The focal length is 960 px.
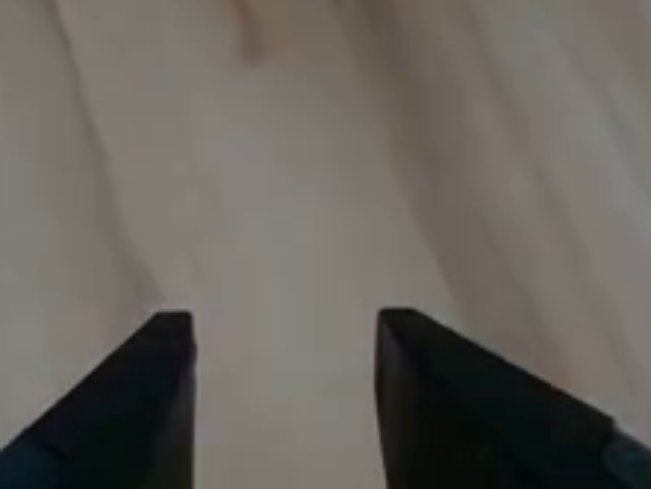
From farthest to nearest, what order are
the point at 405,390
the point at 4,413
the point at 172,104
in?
the point at 172,104
the point at 4,413
the point at 405,390

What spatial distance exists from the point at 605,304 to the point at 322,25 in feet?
0.516

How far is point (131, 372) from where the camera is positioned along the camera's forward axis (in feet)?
0.282

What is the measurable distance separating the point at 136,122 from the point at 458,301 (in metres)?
0.148

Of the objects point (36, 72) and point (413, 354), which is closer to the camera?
point (413, 354)

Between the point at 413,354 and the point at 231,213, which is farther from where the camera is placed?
the point at 231,213

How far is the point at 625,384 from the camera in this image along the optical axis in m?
0.377

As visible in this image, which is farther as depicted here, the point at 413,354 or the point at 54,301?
the point at 54,301

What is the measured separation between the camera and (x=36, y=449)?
2.77 inches

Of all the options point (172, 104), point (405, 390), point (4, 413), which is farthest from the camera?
point (172, 104)

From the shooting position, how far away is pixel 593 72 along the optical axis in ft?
1.324

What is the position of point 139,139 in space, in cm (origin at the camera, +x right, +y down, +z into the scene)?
(-7.8, -4.3, 39.1)

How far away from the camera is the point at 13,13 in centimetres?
40.2

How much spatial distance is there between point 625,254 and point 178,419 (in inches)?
12.98

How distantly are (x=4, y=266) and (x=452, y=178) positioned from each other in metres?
0.183

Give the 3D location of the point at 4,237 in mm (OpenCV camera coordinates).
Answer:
(-132, -3, 380)

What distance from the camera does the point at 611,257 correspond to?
1.270 ft

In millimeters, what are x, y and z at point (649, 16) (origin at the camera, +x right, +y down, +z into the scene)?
(131, -94, 409)

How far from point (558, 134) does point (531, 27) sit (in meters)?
0.047

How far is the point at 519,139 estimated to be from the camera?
396 mm

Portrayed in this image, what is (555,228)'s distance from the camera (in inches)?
15.31

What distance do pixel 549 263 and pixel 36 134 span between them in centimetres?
21.2

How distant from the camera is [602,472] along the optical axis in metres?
0.072
